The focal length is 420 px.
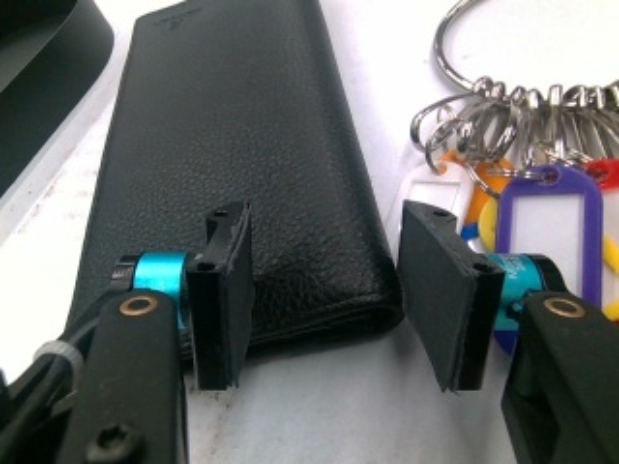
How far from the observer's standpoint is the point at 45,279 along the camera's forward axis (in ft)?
0.491

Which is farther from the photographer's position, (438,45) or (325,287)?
(438,45)

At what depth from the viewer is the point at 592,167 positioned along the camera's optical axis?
0.103 m

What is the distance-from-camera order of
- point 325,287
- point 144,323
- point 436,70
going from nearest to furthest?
1. point 144,323
2. point 325,287
3. point 436,70

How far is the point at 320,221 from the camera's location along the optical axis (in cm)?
10.1

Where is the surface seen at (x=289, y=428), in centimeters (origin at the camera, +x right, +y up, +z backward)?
(-0.5, -4.8, -10.2)

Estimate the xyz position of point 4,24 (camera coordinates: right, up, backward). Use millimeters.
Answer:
(-215, 147, -283)

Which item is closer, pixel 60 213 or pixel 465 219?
pixel 465 219

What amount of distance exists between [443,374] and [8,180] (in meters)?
0.204

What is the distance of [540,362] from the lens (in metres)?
0.062

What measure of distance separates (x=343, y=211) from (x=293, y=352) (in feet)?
0.133

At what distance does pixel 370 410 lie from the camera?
100mm

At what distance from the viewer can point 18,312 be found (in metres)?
0.144

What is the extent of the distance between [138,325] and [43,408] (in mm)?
16

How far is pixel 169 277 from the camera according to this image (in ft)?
0.260

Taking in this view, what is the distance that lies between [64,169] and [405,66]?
0.155m

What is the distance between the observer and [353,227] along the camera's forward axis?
99mm

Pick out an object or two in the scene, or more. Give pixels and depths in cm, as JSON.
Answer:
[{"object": "black wallet", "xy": [238, 153], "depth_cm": 12.9}]
